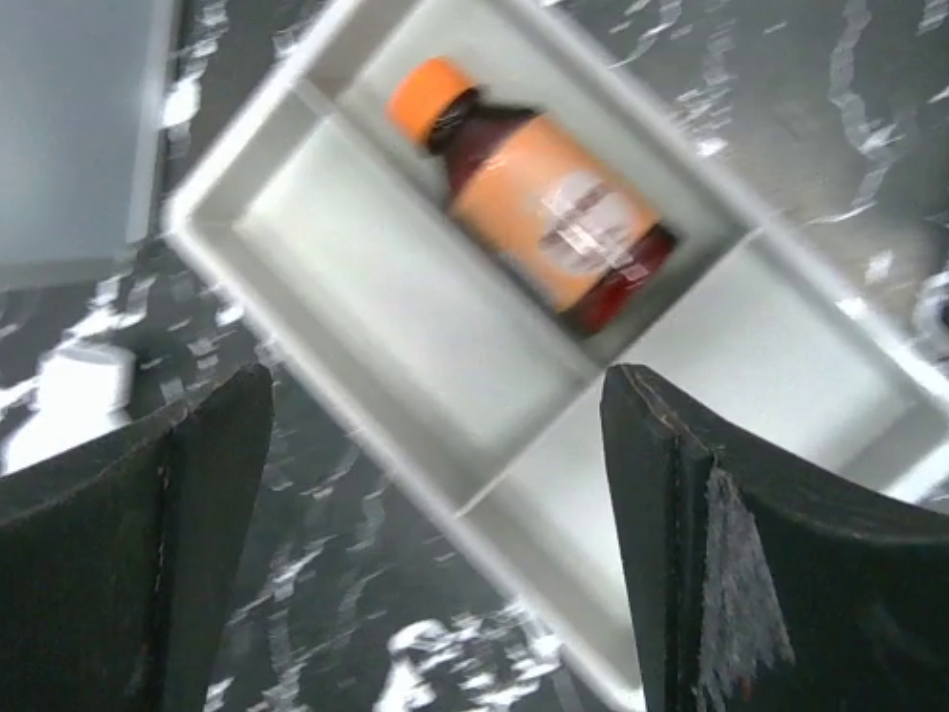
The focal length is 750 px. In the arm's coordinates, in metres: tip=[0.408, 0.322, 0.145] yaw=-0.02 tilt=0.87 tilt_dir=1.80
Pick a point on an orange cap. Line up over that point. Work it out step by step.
Orange cap: at (440, 83)
Spot straight below the gripper: (539, 322)
Gap right in the image ≈ -0.027 m
Gap up in the image ≈ 0.078 m
Image right, in the arm's axes = (cos(yaw), sin(yaw)) = (cos(-0.02), sin(-0.02)) = (1.000, -0.020)
Image up, in the arm's axes = (-sin(yaw), cos(yaw)) = (0.020, 1.000)
Move = gap right × image right + gap up × image up = -0.027 × (1.000, -0.020) + 0.078 × (0.020, 1.000) = (-0.025, 0.079) m
New position = tip + move = (0.408, 0.322) + (-0.025, 0.079) = (0.383, 0.401) m
Distance to move = √((-0.025)² + 0.079²) = 0.083 m
Already lined up (within 0.02 m)? 0.083 ≥ 0.02, so no
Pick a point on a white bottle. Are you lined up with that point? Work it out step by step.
White bottle: at (83, 394)
Spot straight below the gripper: (539, 322)
Gap right in the image ≈ -0.169 m
Gap up in the image ≈ -0.028 m
Image right, in the arm's axes = (cos(yaw), sin(yaw)) = (cos(-0.02), sin(-0.02)) = (1.000, -0.020)
Image up, in the arm's axes = (-sin(yaw), cos(yaw)) = (0.020, 1.000)
Move = gap right × image right + gap up × image up = -0.169 × (1.000, -0.020) + (-0.028) × (0.020, 1.000) = (-0.170, -0.025) m
New position = tip + move = (0.408, 0.322) + (-0.170, -0.025) = (0.238, 0.297) m
Distance to move = √((-0.170)² + (-0.025)²) = 0.172 m
Lined up (within 0.02 m)? 0.172 ≥ 0.02, so no
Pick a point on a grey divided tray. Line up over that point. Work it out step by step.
Grey divided tray: at (312, 216)
Spot straight below the gripper: (539, 322)
Gap right in the image ≈ -0.088 m
Gap up in the image ≈ 0.039 m
Image right, in the arm's axes = (cos(yaw), sin(yaw)) = (cos(-0.02), sin(-0.02)) = (1.000, -0.020)
Image up, in the arm's axes = (-sin(yaw), cos(yaw)) = (0.020, 1.000)
Move = gap right × image right + gap up × image up = -0.088 × (1.000, -0.020) + 0.039 × (0.020, 1.000) = (-0.087, 0.041) m
New position = tip + move = (0.408, 0.322) + (-0.087, 0.041) = (0.321, 0.363) m
Distance to move = √((-0.087)² + 0.041²) = 0.096 m
Already lined up (within 0.02 m)? 0.096 ≥ 0.02, so no
